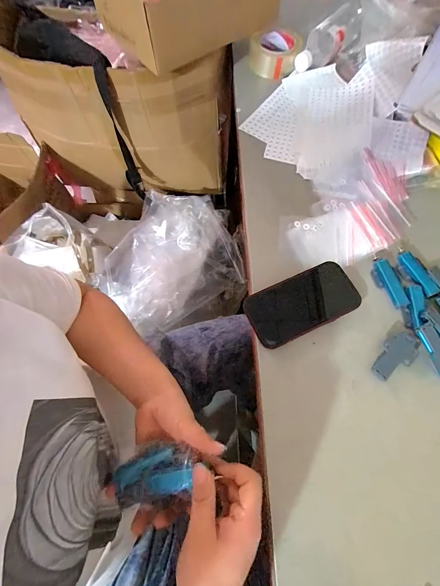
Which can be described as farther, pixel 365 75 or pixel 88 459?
pixel 365 75

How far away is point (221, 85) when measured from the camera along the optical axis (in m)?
0.61

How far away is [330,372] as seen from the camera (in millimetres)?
369

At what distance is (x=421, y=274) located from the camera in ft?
1.38

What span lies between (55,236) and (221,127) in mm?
530

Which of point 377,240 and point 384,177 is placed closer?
point 377,240

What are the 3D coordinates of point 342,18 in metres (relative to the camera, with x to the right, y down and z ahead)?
(0.278, -0.622, 0.612)

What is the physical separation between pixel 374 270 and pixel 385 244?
0.05 metres

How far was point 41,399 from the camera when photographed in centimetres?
24.9

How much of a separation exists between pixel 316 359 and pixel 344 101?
1.769 feet

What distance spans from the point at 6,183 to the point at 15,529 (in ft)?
3.69

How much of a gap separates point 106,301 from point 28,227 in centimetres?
44.0

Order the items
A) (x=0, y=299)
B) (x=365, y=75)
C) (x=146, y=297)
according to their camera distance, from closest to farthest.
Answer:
(x=0, y=299), (x=365, y=75), (x=146, y=297)

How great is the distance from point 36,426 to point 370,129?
2.274 feet

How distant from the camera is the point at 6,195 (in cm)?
100.1

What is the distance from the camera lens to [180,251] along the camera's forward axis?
0.80m

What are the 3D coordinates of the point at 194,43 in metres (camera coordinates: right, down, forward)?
(-0.053, -0.520, 0.562)

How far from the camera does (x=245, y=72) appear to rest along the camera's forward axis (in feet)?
2.14

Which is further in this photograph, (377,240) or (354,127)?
(354,127)

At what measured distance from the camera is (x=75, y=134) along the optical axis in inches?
27.17

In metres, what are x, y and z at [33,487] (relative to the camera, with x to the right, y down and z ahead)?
(-0.161, 0.168, 0.234)

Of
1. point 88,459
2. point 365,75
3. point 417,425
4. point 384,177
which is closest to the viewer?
point 88,459

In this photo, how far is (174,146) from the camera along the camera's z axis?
69.8cm
